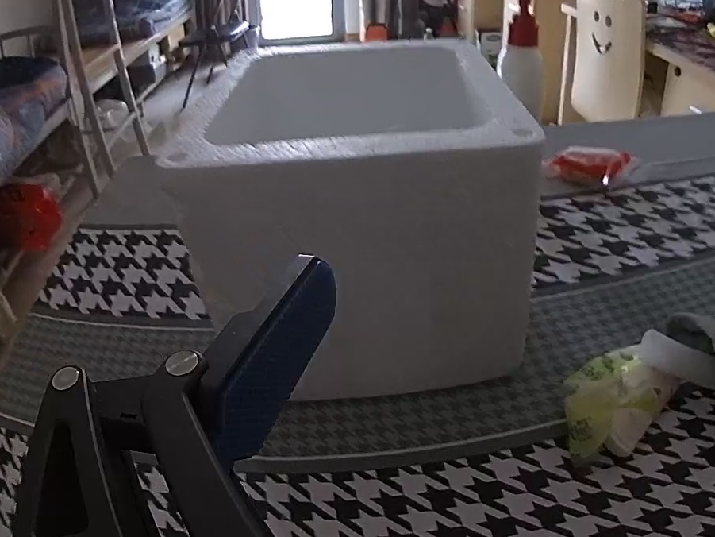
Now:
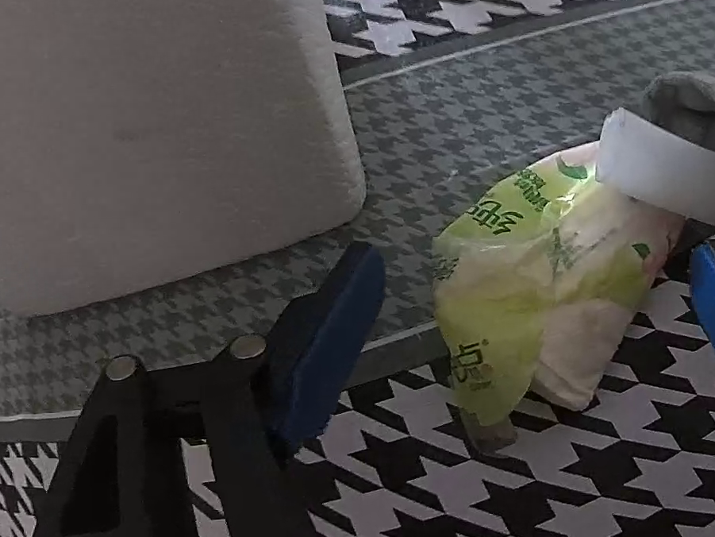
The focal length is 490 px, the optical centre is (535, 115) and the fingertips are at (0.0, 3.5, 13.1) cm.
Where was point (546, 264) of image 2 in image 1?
[616, 390]
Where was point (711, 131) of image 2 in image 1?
[696, 339]
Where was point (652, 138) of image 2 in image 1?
[666, 343]
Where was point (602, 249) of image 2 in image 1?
[639, 388]
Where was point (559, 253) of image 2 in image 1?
[621, 387]
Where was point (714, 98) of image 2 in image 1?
[697, 325]
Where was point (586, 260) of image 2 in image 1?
[632, 392]
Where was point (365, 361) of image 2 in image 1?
[521, 436]
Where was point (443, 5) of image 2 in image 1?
[551, 263]
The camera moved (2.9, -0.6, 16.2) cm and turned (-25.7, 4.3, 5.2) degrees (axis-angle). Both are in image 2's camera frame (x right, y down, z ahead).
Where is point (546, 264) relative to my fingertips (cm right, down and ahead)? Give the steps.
Same point in image 1: (616, 390)
Lens distortion: too large to triangulate
Estimated depth ≈ 10.8 cm
Right of the camera = (x − centre x) × depth / focal length = (546 − 535) × 10.8 / 490 = 0.2 cm
Down from the camera = (y − centre y) × depth / focal length = (264 − 115) × 10.8 / 490 = 3.3 cm
Offset = (right, down, depth) − fingertips = (0.2, 3.3, 10.8) − (0.0, 3.5, 13.1) = (0.2, -0.2, -2.3) cm
Between the fingers? yes
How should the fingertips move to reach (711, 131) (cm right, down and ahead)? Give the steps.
Same point in image 1: (696, 339)
Lens distortion: too large to triangulate
Estimated depth ≈ 14.3 cm
Right of the camera ≈ 5.4 cm
Down from the camera ≈ 0.5 cm
Offset = (right, down, depth) − fingertips = (5.4, 0.5, 14.3) − (0.0, 3.5, 13.1) = (5.4, -3.0, 1.2) cm
Between the fingers? no
